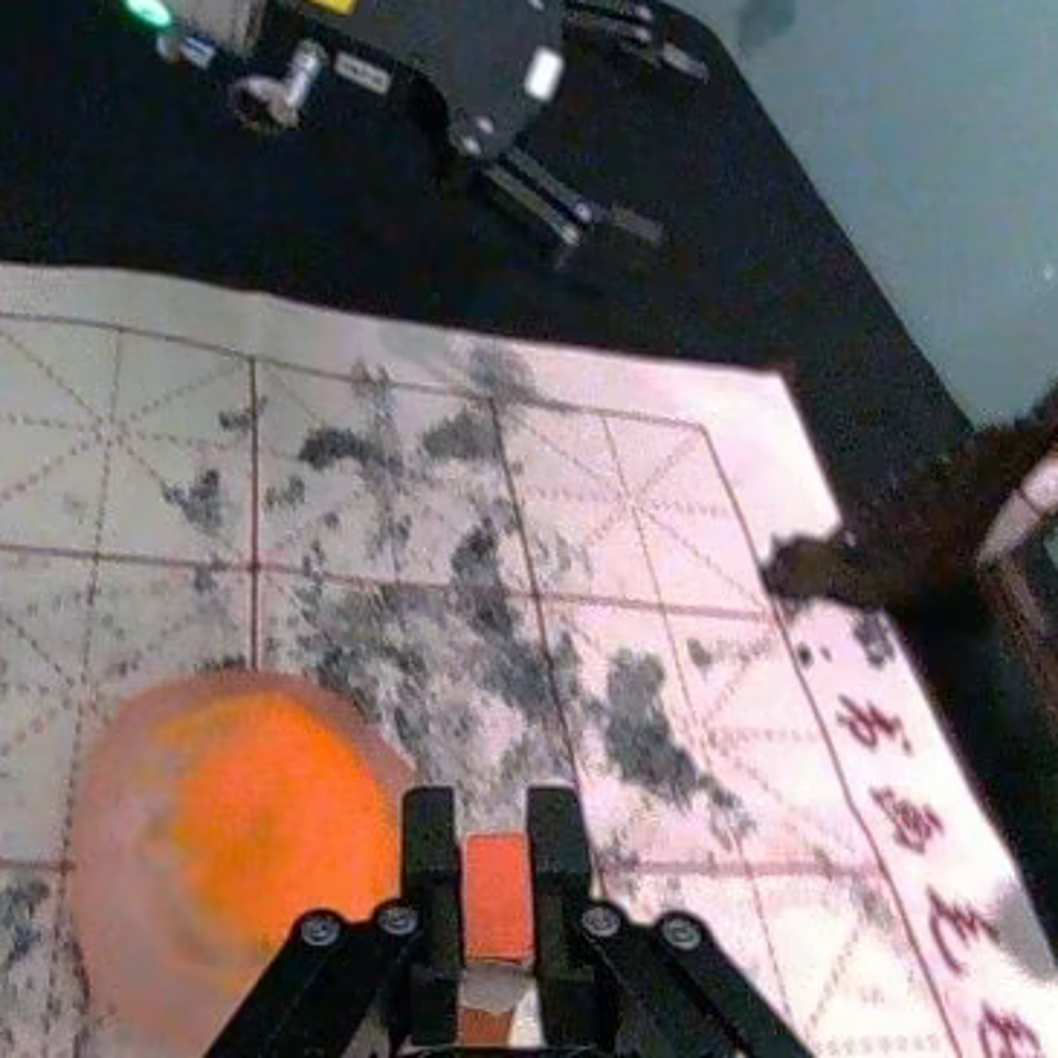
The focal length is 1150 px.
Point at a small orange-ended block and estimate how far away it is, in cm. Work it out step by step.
Location: (497, 888)
Endpoints: (498, 836), (498, 960)
Apparent size = 960 - 836 = 124 px
Physical size ≈ 1.6 cm
Distance = focal length · physical size / apparent size = 1150 · 1.6 / 124 = 14.8 cm
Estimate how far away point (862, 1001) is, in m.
0.325
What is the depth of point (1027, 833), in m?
0.386
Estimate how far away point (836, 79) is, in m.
0.694
